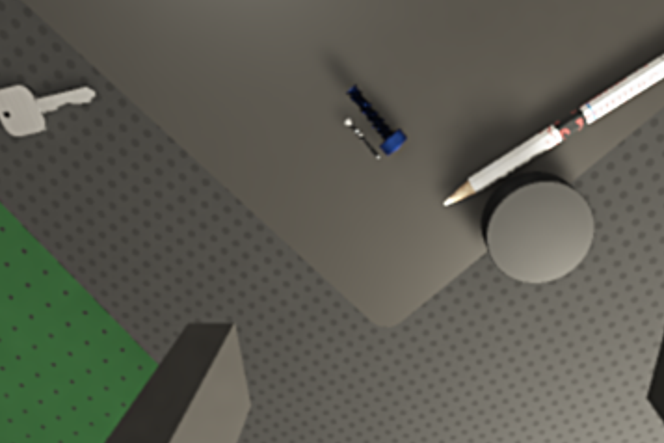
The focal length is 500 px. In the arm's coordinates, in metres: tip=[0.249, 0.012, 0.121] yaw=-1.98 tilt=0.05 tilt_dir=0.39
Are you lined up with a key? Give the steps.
Key: pixel (32, 107)
Spot straight below the gripper: (426, 159)
Error right in the image: about -0.217 m
Error up in the image: about 0.031 m
Image right, in the arm's axes = (cos(yaw), sin(yaw)) = (cos(-1.98), sin(-1.98)) = (-0.398, -0.917)
Image up, in the arm's axes = (-sin(yaw), cos(yaw)) = (0.917, -0.398)
Move = error right * image right + error up * image up = -0.217 * (-0.398, -0.917) + 0.031 * (0.917, -0.398) = (0.115, 0.187) m
New position = tip + move = (0.249, 0.012) + (0.115, 0.187) = (0.364, 0.199) m
Length of the move = sqrt(0.115^2 + 0.187^2) = 0.220 m
Lined up (within 0.02 m)? 0.220 >= 0.02, so no
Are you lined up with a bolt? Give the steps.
Bolt: pixel (378, 123)
Spot straight below the gripper: (426, 159)
Error right in the image: about -0.027 m
Error up in the image: about 0.021 m
Image right, in the arm's axes = (cos(yaw), sin(yaw)) = (cos(-1.98), sin(-1.98)) = (-0.398, -0.917)
Image up, in the arm's axes = (-sin(yaw), cos(yaw)) = (0.917, -0.398)
Move = error right * image right + error up * image up = -0.027 * (-0.398, -0.917) + 0.021 * (0.917, -0.398) = (0.030, 0.016) m
New position = tip + move = (0.249, 0.012) + (0.030, 0.016) = (0.279, 0.028) m
Length of the move = sqrt(0.030^2 + 0.016^2) = 0.034 m
Lined up (within 0.02 m)? 0.034 >= 0.02, so no
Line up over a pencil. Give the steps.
Pencil: pixel (581, 118)
Spot straight below the gripper: (426, 159)
Error right in the image: about 0.081 m
Error up in the image: about 0.022 m
Image right, in the arm's axes = (cos(yaw), sin(yaw)) = (cos(-1.98), sin(-1.98)) = (-0.398, -0.917)
Image up, in the arm's axes = (-sin(yaw), cos(yaw)) = (0.917, -0.398)
Move = error right * image right + error up * image up = 0.081 * (-0.398, -0.917) + 0.022 * (0.917, -0.398) = (-0.012, -0.083) m
New position = tip + move = (0.249, 0.012) + (-0.012, -0.083) = (0.237, -0.071) m
Length of the move = sqrt((-0.012)^2 + (-0.083)^2) = 0.084 m
Already lined up (within 0.02 m)? 0.084 >= 0.02, so no
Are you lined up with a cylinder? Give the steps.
Cylinder: pixel (536, 228)
Spot straight below the gripper: (426, 159)
Error right in the image: about 0.060 m
Error up in the image: about -0.033 m
Image right, in the arm's axes = (cos(yaw), sin(yaw)) = (cos(-1.98), sin(-1.98)) = (-0.398, -0.917)
Image up, in the arm's axes = (-sin(yaw), cos(yaw)) = (0.917, -0.398)
Move = error right * image right + error up * image up = 0.060 * (-0.398, -0.917) + (-0.033) * (0.917, -0.398) = (-0.054, -0.042) m
New position = tip + move = (0.249, 0.012) + (-0.054, -0.042) = (0.195, -0.030) m
Length of the move = sqrt((-0.054)^2 + (-0.042)^2) = 0.068 m
Lined up (within 0.02 m)? 0.068 >= 0.02, so no
